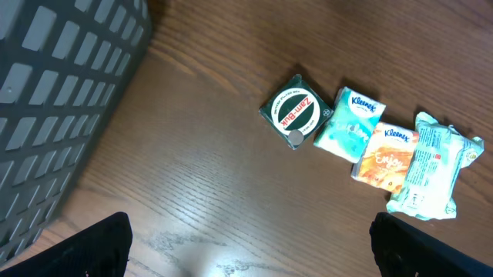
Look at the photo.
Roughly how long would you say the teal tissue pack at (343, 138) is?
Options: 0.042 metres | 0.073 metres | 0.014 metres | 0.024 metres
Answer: 0.073 metres
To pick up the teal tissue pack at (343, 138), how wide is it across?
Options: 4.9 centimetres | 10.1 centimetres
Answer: 4.9 centimetres
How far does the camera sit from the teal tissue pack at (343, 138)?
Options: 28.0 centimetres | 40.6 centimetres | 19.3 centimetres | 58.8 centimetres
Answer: 28.0 centimetres
